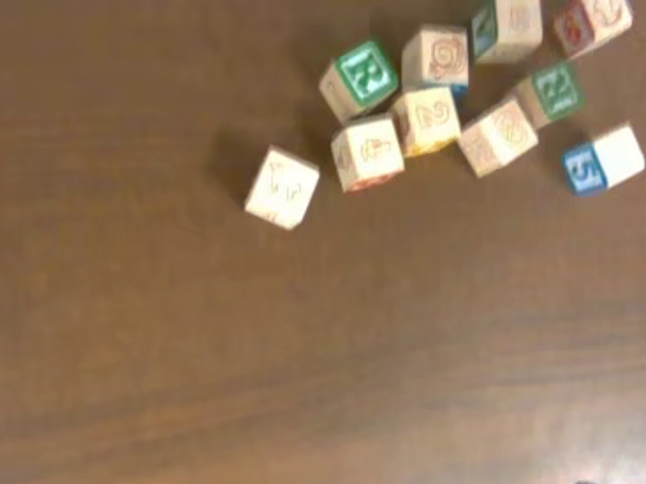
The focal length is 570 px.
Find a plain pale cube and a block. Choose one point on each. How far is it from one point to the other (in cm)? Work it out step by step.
Plain pale cube: pixel (435, 53), depth ≈ 33.2 cm
Block: pixel (604, 161), depth ≈ 35.4 cm
Offset in the image plane ≈ 12.5 cm
Depth offset = 35.4 - 33.2 = 2.2 cm
Distance = sqrt(offset in the image plane^2 + depth offset^2) = sqrt(12.5^2 + 2.2^2) = 12.7 cm
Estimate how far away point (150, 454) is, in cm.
32.3
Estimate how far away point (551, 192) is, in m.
0.38
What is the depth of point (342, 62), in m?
0.32
